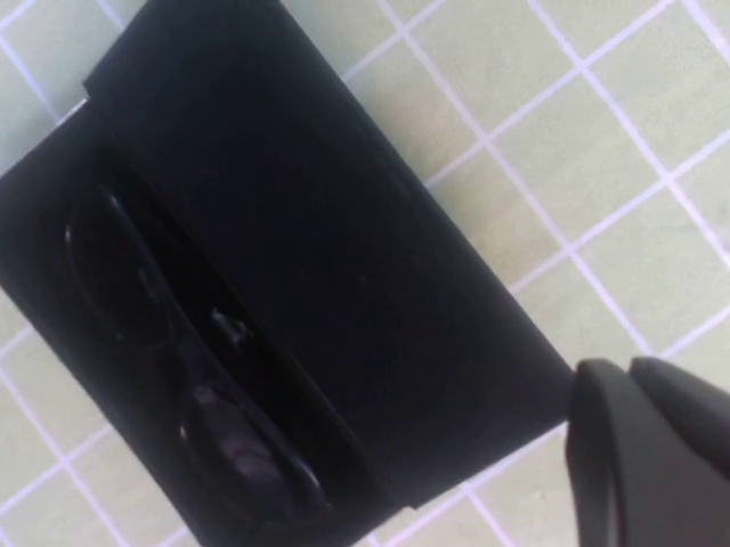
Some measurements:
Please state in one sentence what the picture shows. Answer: The picture shows a pair of dark glasses in an open black case on a pale green surface with white grid lines, with part of a dark gripper visible at the lower right.
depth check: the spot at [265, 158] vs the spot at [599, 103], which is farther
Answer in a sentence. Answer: Between the spot at [265, 158] and the spot at [599, 103], the one lying at greater depth is the spot at [599, 103].
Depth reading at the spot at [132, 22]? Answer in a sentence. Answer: The spot at [132, 22] is at a depth of 208 mm.
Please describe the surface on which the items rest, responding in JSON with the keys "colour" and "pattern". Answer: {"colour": "pale green", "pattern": "grid of white lines"}
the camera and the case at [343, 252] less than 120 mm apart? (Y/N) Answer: N
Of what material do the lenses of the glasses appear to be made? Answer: The lenses appear to be made of glossy, dark plastic or glass.
